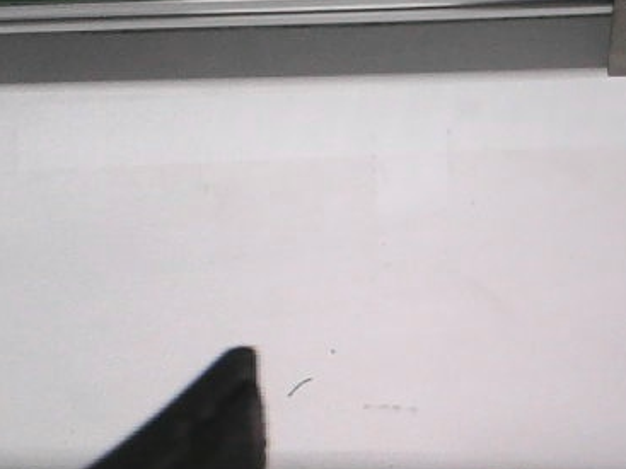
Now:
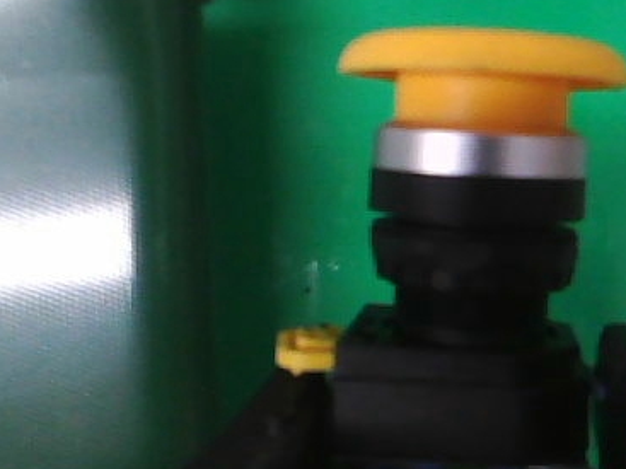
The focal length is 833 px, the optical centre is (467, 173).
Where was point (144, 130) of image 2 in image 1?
out of view
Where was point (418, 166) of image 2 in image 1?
out of view
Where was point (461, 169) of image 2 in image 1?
out of view
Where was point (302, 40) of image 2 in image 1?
out of view
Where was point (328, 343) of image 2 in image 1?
on the gripper
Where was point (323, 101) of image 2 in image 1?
out of view
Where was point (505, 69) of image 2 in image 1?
out of view
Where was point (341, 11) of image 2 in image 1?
out of view
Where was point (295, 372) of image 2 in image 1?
on the gripper
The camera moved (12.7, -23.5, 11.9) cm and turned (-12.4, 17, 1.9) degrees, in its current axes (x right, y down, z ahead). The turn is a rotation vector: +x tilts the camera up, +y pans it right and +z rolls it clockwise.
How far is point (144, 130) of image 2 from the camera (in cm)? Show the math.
Same point in image 1: out of view, so can't triangulate
Estimated depth ≈ 16.5 cm
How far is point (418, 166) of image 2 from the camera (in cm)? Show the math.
Same point in image 1: out of view, so can't triangulate
Estimated depth ≈ 9.8 cm
